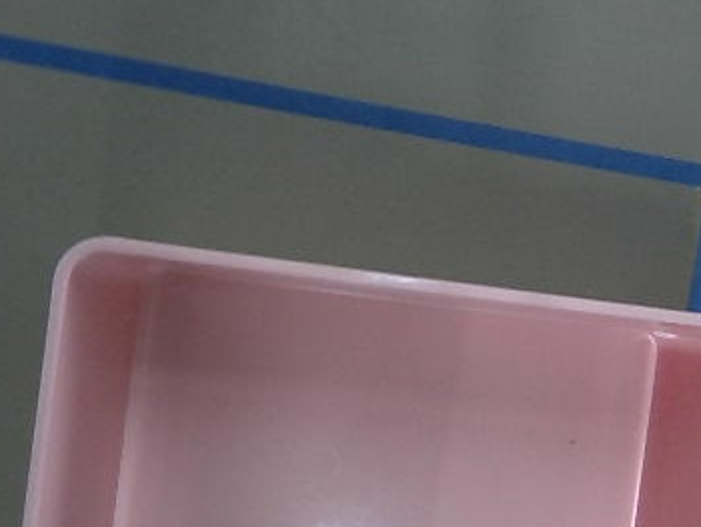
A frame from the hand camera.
The range from the camera to the point at (x=117, y=273) is 33.3 centimetres.
In this image, the depth of the point at (x=547, y=375) is roughly 39.7 centimetres.
A string stretched from the point at (x=183, y=187) to the point at (x=679, y=433) would measure 23.1 centimetres.
The camera depth at the point at (x=487, y=497) is 39.6 centimetres.
From the lens, the point at (x=183, y=187) is about 39.0 centimetres away.
The distance separating the point at (x=117, y=273) and the point at (x=383, y=225) is roughly 11.7 centimetres.
The z-distance from the camera to the point at (x=679, y=433) is 37.7 centimetres.
